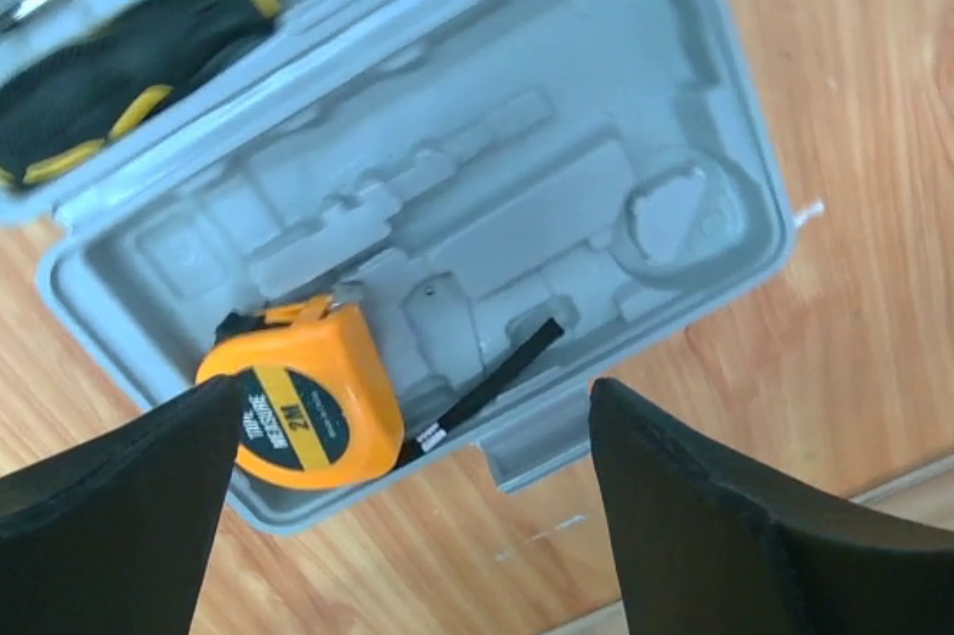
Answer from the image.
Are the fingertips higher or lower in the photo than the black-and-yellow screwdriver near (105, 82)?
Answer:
Lower
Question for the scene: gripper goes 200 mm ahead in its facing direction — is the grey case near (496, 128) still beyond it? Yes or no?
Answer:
No
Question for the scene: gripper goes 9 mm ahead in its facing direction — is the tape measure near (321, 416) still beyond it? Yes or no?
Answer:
Yes
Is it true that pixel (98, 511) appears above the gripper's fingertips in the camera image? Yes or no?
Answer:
No
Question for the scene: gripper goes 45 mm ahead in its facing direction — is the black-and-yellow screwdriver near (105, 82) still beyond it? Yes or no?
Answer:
Yes
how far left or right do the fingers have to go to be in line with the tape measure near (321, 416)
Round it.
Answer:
Left: 3 cm
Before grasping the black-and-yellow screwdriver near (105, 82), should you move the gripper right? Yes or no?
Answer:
No
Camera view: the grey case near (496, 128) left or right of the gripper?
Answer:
Right
